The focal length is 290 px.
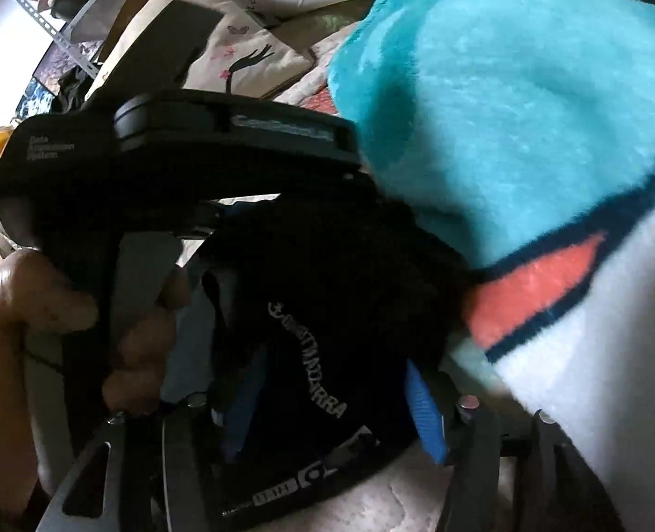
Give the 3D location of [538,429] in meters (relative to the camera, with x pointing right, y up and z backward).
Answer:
(0.063, -0.049, -0.058)

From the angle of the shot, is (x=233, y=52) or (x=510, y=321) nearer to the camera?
(x=510, y=321)

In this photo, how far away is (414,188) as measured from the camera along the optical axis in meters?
0.135

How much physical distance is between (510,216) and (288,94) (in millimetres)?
345

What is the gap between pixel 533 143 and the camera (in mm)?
70

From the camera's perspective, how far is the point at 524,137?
73 millimetres

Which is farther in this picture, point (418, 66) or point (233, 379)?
point (418, 66)

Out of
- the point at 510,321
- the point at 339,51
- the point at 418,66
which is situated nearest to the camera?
the point at 510,321

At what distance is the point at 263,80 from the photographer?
0.334 metres

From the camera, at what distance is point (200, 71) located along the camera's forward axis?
315 millimetres

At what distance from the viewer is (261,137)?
74 mm

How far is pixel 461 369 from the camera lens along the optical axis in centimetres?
10.5

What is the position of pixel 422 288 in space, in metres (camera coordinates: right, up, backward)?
(0.036, -0.008, -0.104)

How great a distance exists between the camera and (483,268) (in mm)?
101

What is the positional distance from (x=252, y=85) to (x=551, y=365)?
1.412ft

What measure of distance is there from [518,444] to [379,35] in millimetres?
212

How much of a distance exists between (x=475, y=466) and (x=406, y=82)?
157 millimetres

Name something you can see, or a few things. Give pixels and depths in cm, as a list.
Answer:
- pants (333, 321): 11.9 cm
